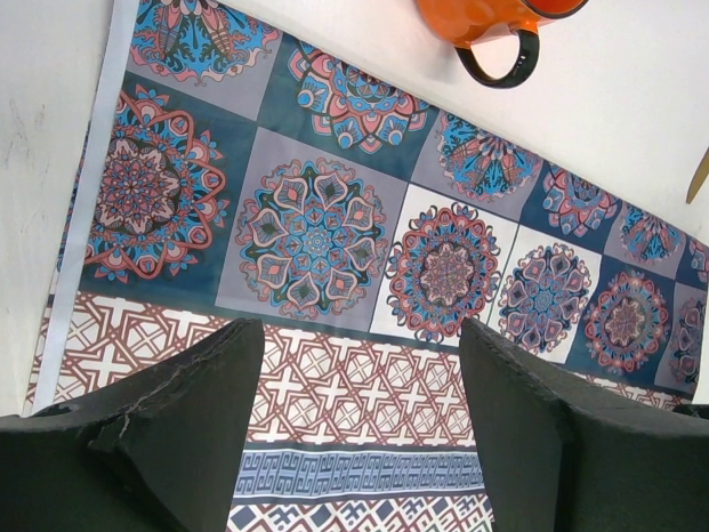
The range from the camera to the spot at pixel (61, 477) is 5.4 centimetres.
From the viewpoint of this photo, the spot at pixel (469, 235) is 36.3 centimetres away.
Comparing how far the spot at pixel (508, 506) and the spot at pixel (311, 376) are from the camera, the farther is the spot at pixel (311, 376).
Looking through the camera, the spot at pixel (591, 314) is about 44.6 centimetres away.
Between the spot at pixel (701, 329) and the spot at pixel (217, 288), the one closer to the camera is the spot at pixel (217, 288).
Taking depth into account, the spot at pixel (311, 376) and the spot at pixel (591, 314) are 29.9 centimetres apart.
